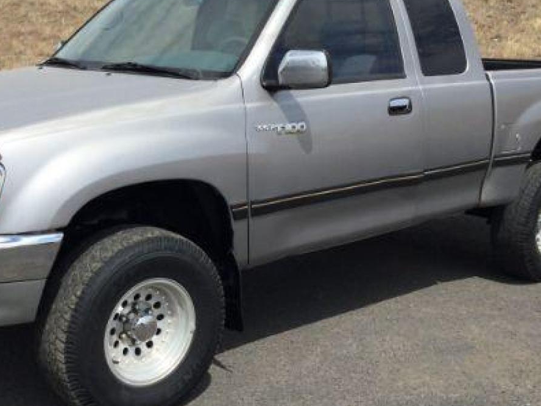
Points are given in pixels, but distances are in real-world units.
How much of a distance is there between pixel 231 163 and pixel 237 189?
13 cm

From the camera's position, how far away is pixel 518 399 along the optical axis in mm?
4068

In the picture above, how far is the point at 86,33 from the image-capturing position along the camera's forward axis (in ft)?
16.6

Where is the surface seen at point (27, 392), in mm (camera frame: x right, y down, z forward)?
(-1144, 892, 3948)

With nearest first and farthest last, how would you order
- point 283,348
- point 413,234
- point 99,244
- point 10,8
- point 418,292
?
point 99,244
point 283,348
point 418,292
point 413,234
point 10,8

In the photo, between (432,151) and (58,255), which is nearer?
(58,255)

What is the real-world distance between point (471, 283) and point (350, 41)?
2092 mm

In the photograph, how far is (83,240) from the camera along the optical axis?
3.61 m

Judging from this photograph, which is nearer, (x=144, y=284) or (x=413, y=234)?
(x=144, y=284)

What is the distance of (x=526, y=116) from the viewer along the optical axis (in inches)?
217

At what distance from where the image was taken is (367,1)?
4.76 m

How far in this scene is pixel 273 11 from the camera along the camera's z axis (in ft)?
14.0

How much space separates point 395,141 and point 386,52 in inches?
20.5

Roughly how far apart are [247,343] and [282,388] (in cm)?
61

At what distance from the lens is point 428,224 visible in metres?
7.40

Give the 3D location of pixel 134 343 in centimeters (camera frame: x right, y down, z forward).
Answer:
(-61, 62, 374)

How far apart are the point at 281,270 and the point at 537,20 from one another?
2141cm

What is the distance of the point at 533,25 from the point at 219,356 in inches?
891

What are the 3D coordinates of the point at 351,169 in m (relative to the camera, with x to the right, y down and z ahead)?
(0.42, -0.17, 4.43)

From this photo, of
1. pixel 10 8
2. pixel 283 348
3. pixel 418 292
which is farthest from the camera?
pixel 10 8

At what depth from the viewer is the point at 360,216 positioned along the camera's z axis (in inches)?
181

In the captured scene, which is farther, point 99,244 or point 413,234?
point 413,234

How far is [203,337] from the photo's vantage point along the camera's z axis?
152 inches
